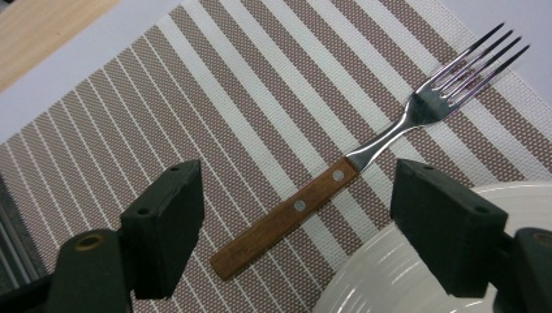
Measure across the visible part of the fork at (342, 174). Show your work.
Actual span ≈ 20.7 cm
Endpoints: (218, 275), (492, 55)
Apparent span = √((492 − 218)² + (275 − 55)²) = 351 px
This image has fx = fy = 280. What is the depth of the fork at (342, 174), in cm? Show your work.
Depth = focal length × actual span / apparent span = 280 × 20.7 / 351 = 16.5 cm
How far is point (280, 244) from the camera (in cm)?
16.7
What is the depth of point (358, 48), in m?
0.18
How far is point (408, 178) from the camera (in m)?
0.09
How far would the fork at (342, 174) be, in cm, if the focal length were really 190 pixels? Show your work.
Depth = focal length × actual span / apparent span = 190 × 20.7 / 351 = 11.2 cm
